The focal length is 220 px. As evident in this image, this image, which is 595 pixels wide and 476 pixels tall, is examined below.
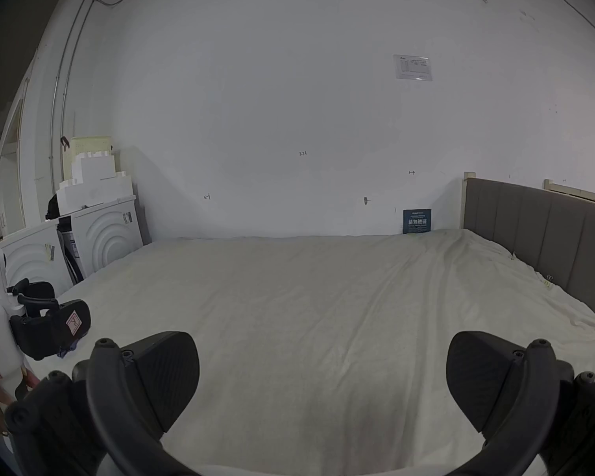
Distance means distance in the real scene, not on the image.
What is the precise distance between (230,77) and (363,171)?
0.996 meters

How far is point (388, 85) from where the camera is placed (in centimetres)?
97.9

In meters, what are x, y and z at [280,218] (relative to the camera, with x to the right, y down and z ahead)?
(-0.100, -0.117, 1.317)

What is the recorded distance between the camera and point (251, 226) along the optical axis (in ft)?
4.478

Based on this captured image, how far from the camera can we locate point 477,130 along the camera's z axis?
93.2 centimetres

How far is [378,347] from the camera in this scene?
0.417 meters

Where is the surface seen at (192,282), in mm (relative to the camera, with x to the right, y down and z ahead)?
(-400, 168, 784)

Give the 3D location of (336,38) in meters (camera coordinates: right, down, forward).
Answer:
(0.191, -1.146, 0.929)

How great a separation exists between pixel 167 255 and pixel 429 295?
47.23 inches

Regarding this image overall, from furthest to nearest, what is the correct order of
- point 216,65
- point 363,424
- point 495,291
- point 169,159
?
point 169,159 → point 216,65 → point 495,291 → point 363,424

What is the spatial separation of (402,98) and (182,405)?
1.391 meters

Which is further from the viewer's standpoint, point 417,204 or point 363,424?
point 417,204

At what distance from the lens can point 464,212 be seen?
1.003 meters

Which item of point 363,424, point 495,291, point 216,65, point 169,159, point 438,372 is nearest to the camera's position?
point 363,424

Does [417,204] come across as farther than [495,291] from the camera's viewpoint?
Yes

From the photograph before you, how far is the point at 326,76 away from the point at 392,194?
77.5cm

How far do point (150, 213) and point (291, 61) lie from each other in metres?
1.444

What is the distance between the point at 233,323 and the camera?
1.801 ft

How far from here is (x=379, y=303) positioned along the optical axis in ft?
1.836

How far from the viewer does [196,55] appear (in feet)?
3.543

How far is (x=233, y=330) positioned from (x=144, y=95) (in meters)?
1.799

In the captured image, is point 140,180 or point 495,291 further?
point 140,180

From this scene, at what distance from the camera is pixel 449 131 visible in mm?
982
